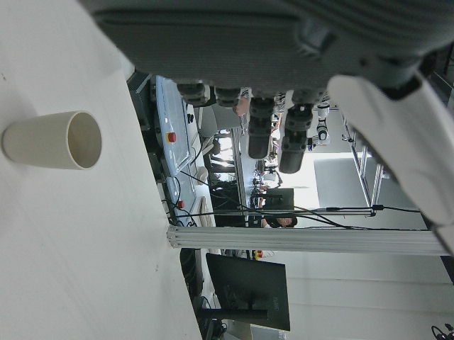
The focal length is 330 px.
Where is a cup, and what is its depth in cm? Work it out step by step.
Position in the image: (59, 141)
Opposite edges: (51, 114), (51, 167)
Apparent size = 167 - 114 = 53 px
Physical size ≈ 6.8 cm
Depth = focal length × physical size / apparent size = 330 × 6.8 / 53 = 42.3 cm
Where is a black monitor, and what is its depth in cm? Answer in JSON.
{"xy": [250, 287], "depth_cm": 136.7}
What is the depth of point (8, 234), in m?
0.44
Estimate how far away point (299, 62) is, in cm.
8.2
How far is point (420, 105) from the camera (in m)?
0.07
